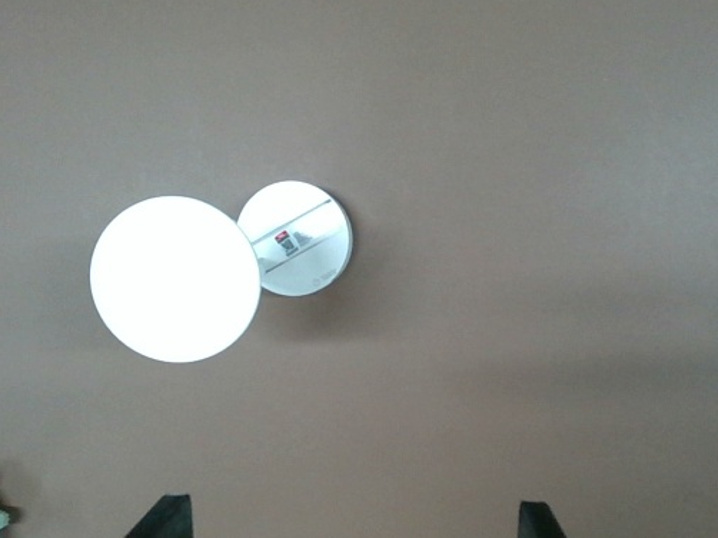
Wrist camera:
- 6 cm wide hole, the white disc seen at (175, 268) pass or not
True or false?
- False
